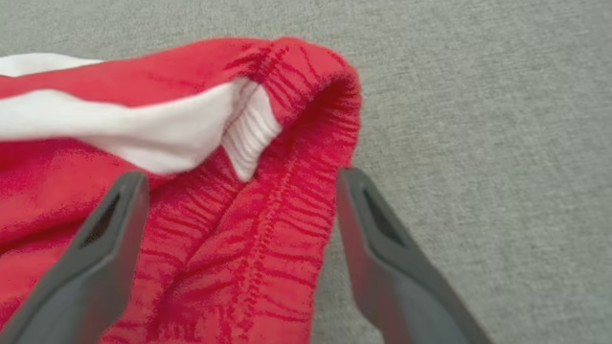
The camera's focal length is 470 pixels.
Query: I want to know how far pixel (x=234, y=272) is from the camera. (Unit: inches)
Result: 4.8 in
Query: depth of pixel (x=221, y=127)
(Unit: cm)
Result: 11.9 cm
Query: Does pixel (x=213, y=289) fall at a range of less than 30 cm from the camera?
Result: Yes
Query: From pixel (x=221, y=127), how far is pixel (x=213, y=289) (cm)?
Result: 4.1 cm
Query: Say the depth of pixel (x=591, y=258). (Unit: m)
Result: 0.140 m
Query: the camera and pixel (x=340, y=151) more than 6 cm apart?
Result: Yes
